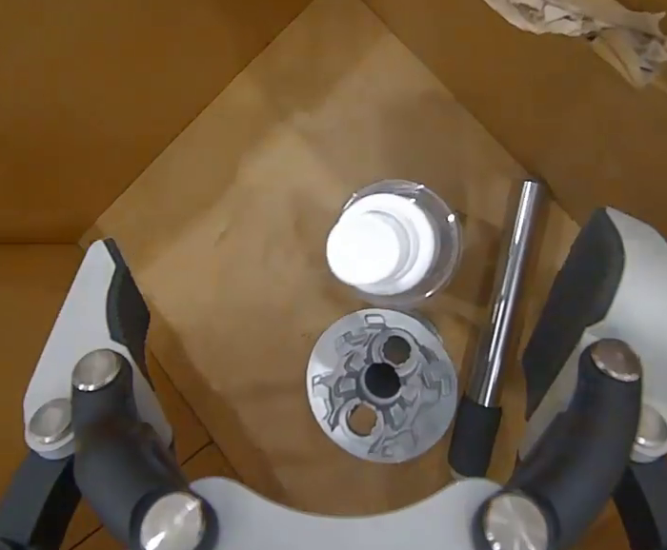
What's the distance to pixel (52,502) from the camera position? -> 8.4 centimetres
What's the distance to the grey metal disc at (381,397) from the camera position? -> 18.3 centimetres
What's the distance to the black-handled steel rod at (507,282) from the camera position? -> 20.6 centimetres
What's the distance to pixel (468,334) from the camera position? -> 22.5 centimetres
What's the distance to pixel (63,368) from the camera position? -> 9.2 centimetres
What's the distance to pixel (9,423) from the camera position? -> 18.9 centimetres
